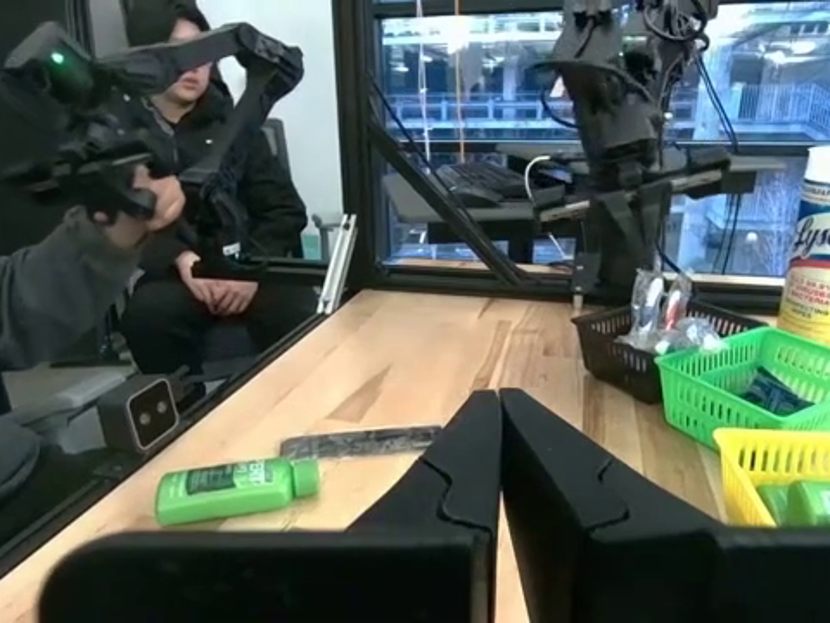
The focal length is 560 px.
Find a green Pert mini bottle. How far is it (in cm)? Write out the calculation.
Position in the image: (230, 490)
Edge pixels: (155, 501), (319, 476)
Apparent size = sqrt((319 - 155)**2 + (501 - 476)**2) = 166 px
True size ~ 10.2 cm
Distance from the camera = focal length * true size / apparent size = 560 * 10.2 / 166 = 34.4 cm
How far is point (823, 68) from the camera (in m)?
3.027
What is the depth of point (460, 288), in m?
0.826
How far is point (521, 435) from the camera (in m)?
0.084
